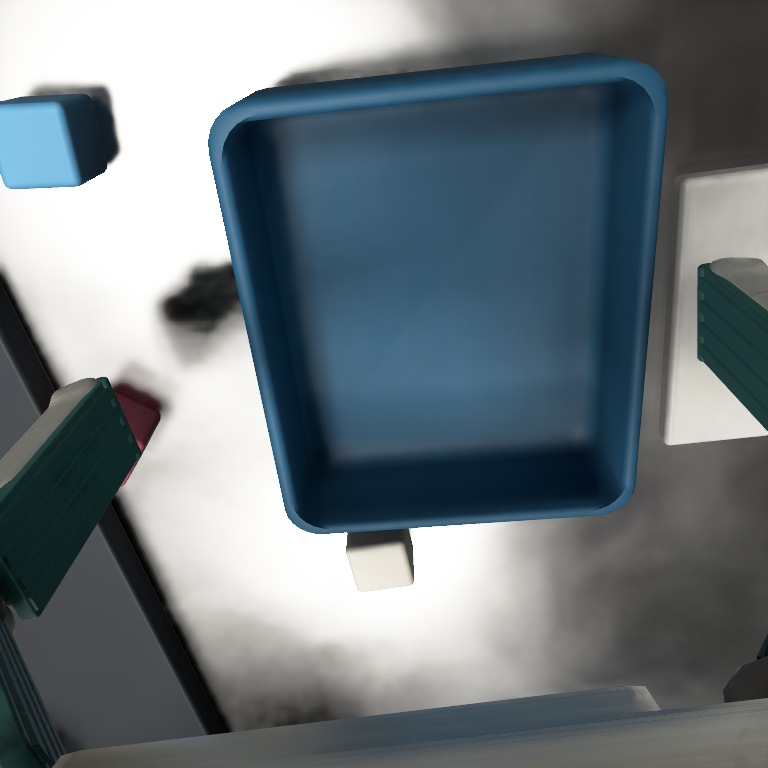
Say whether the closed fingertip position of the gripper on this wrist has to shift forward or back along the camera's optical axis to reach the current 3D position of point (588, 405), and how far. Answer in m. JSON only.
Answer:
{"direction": "forward", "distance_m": 0.043}

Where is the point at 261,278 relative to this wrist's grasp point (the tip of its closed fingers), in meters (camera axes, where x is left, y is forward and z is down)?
(0.035, 0.005, -0.022)

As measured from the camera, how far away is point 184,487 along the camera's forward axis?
0.240 meters

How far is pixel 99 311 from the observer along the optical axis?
0.685ft

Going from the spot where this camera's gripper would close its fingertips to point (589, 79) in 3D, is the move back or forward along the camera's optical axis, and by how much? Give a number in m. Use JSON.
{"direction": "back", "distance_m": 0.028}

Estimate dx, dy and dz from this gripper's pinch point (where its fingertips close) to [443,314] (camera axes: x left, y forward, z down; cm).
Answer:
(-1.4, 3.1, -1.6)

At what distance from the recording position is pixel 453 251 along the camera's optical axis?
0.636 ft

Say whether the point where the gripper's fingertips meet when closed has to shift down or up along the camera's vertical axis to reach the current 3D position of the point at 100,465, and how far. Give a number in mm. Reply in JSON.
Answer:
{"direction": "down", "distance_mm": 24}

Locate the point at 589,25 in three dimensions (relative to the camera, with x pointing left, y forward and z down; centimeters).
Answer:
(-5.1, 17.0, -8.8)

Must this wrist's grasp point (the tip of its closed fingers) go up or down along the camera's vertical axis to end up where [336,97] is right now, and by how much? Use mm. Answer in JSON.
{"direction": "up", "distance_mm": 56}

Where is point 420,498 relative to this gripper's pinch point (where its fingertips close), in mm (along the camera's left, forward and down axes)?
(-8, 36, 39)

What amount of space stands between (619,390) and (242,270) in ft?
0.343

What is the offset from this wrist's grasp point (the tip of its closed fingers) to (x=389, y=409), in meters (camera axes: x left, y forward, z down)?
(0.002, 0.046, 0.013)

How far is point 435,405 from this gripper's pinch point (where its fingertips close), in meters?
0.048

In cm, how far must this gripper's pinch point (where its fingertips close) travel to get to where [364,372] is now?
4.1

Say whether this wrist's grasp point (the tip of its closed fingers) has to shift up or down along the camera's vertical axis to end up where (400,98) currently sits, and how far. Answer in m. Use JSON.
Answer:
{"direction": "up", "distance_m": 0.056}

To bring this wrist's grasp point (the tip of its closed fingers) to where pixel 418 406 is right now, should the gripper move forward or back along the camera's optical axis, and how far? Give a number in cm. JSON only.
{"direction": "forward", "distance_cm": 4.6}

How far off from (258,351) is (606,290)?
0.097m

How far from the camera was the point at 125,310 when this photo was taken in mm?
208

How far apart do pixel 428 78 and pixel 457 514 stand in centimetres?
11.6
